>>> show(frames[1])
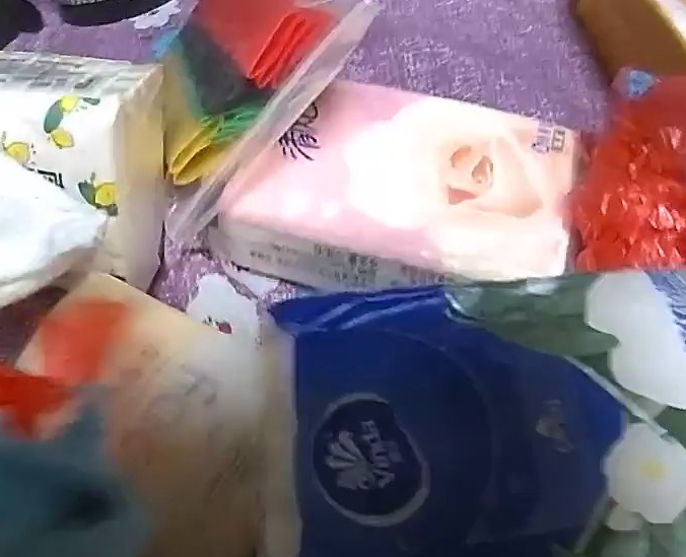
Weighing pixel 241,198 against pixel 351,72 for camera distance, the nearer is pixel 241,198.
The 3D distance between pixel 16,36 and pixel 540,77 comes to 21 centimetres.
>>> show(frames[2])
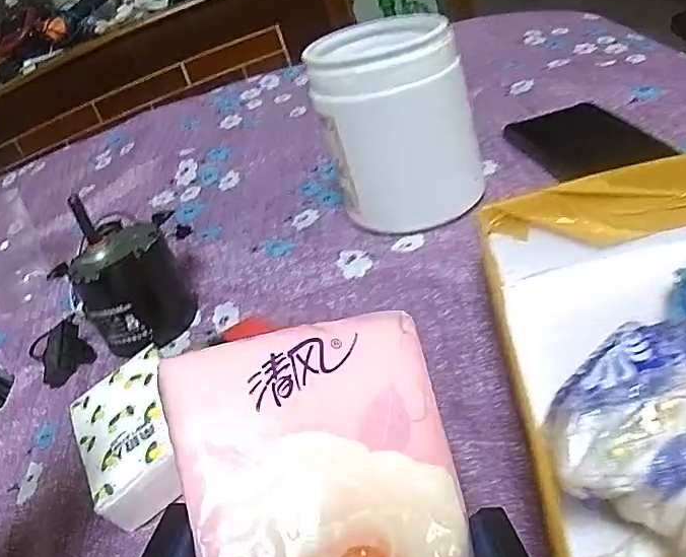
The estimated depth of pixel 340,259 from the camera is 32 centimetres.
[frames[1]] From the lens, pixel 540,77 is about 20 centimetres away.
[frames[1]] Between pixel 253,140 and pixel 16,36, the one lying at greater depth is pixel 16,36.
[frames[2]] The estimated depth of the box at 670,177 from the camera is 25 centimetres.
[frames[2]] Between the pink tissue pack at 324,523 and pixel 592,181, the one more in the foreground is the pink tissue pack at 324,523.
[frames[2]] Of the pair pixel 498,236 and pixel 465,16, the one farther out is pixel 465,16.
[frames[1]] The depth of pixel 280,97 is 14 centimetres.
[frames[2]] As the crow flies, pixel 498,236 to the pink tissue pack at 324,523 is 18 centimetres.
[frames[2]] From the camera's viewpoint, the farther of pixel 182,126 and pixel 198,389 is pixel 182,126.
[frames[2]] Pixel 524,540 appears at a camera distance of 17 centimetres.
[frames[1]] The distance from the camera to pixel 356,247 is 12 centimetres.
